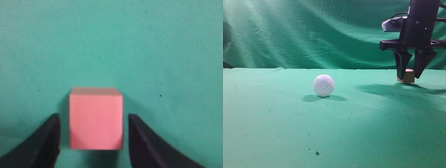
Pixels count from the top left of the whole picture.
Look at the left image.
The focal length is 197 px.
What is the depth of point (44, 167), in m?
0.086
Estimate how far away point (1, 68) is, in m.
0.146
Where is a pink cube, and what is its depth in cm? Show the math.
Position in the image: (95, 118)
Edge pixels: (69, 118), (123, 118)
Size in pixels = 123 - 69 = 54 px
Real size ≈ 3.2 cm
Distance = focal length · real size / size in pixels = 197 · 3.2 / 54 = 11.7 cm
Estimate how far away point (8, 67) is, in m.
0.146
